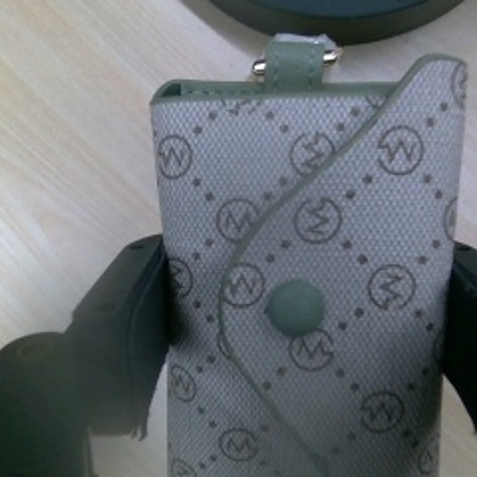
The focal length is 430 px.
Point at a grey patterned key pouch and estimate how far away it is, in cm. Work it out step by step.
Position in the image: (307, 165)
Edges: (169, 258), (452, 258)
Size in pixels = 452 - 169 = 283 px
True size ≈ 5.2 cm
Depth = focal length * true size / size in pixels = 430 * 5.2 / 283 = 7.9 cm
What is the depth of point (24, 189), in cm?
18.2
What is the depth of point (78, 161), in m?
0.18
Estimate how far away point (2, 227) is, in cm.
18.5
